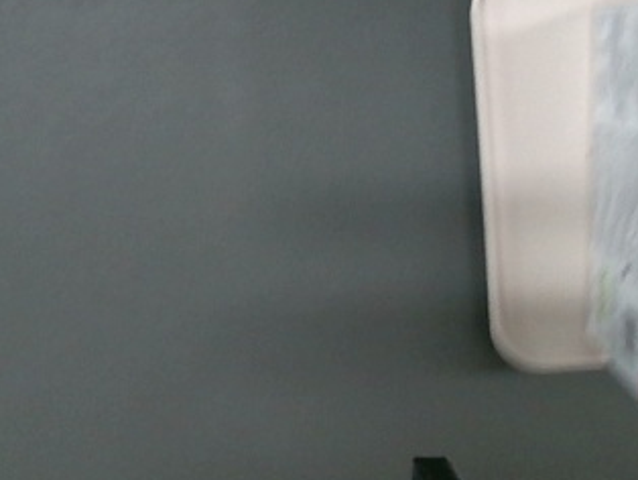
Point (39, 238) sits 0.510 metres from the camera.
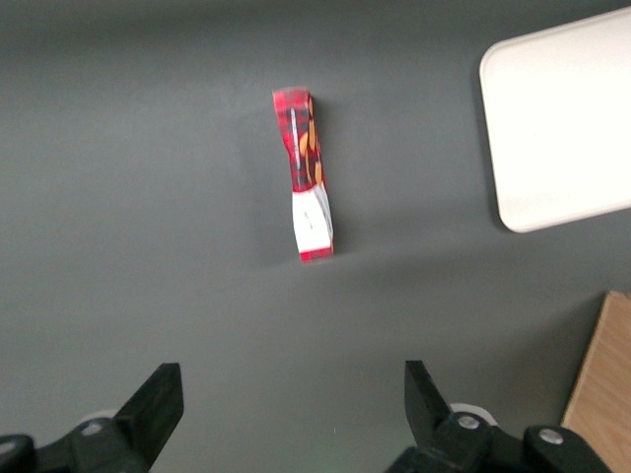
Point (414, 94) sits 0.531 metres from the camera.
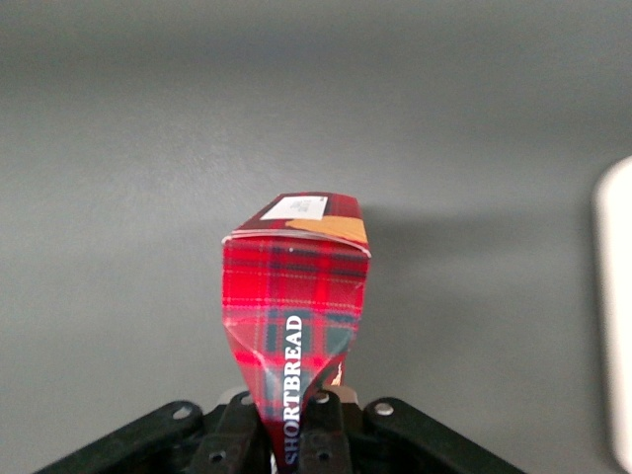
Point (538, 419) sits 0.315 metres from the camera.
